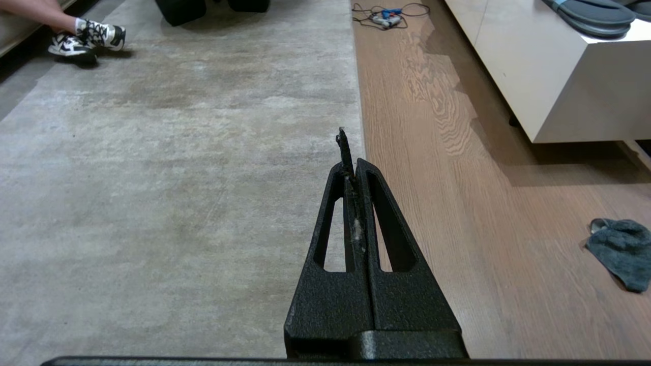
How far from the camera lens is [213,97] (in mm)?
1331

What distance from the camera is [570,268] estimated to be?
803 mm

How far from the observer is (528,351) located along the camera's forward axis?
0.68 metres

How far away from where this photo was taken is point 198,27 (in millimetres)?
1757

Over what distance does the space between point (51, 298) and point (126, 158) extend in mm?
485

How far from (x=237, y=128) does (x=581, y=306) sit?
3.669 feet

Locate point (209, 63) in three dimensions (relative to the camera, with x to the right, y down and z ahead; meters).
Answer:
(-0.538, -0.566, 1.514)

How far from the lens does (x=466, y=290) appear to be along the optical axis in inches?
30.71

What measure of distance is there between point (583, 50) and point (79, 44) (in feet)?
6.14

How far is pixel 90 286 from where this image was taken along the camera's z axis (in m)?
0.82

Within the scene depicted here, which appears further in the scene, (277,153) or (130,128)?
(130,128)

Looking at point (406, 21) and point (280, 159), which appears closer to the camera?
point (280, 159)

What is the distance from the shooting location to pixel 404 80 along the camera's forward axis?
137.3 cm

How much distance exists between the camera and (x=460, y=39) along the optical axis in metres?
1.59

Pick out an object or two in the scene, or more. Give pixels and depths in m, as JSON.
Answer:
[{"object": "cloth", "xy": [620, 251], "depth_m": 0.805}]

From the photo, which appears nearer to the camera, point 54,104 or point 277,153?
point 277,153

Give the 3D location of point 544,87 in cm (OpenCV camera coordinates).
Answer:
(57.6, -26.2, 86.9)

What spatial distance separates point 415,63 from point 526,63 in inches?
22.63
